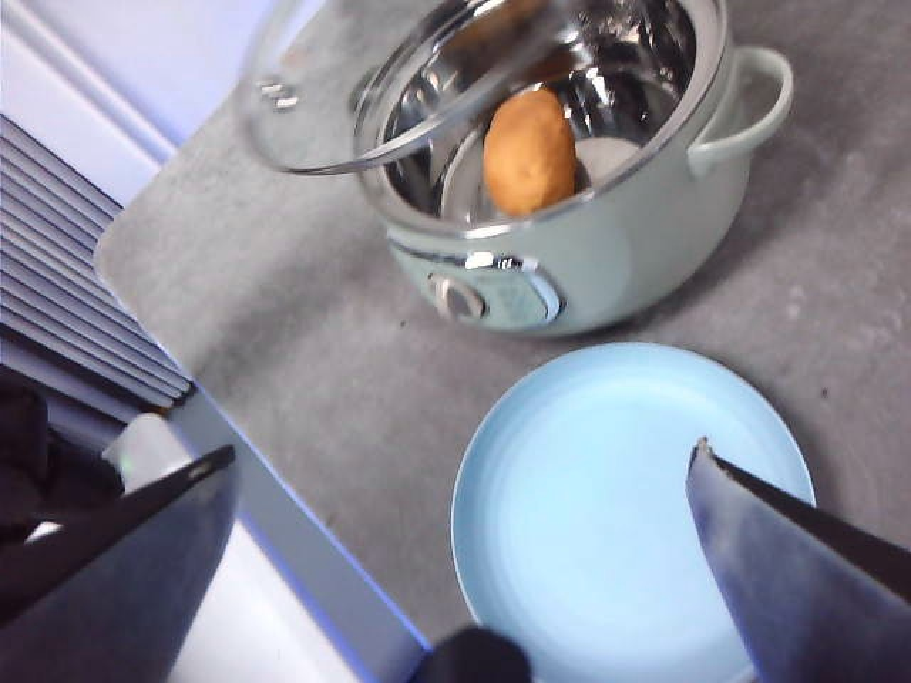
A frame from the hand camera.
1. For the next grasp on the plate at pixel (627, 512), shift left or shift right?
right
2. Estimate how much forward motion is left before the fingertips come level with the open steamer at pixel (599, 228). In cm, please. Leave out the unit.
22.8
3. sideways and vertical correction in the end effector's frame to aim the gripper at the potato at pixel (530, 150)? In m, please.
right 0.041 and up 0.038
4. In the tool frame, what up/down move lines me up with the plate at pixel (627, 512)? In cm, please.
down 15.7
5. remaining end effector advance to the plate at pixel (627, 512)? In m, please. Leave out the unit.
0.196
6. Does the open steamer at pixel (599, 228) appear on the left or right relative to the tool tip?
right
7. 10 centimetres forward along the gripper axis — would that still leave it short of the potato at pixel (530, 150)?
yes
